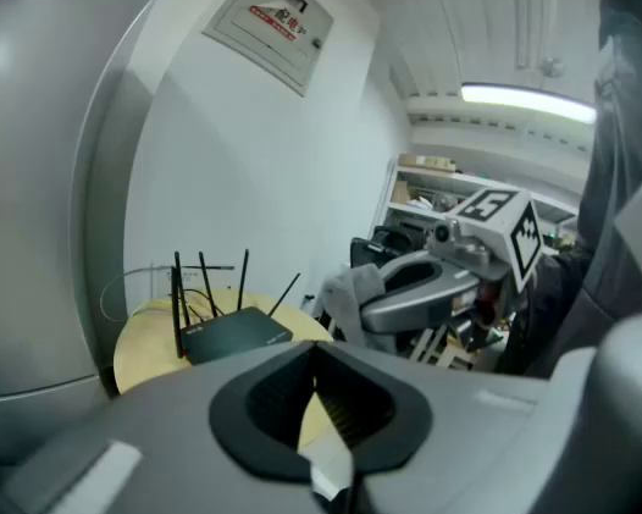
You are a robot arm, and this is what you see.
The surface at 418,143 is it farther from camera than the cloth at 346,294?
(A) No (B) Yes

(B)

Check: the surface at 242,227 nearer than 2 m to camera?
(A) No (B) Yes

(B)

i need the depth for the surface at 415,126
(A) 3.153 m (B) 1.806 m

(B)

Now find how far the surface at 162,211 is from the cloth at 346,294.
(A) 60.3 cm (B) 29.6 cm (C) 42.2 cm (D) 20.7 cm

(A)

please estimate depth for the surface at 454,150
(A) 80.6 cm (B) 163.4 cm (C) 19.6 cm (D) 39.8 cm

(B)

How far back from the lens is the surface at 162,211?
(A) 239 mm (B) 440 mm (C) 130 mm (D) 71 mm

(B)

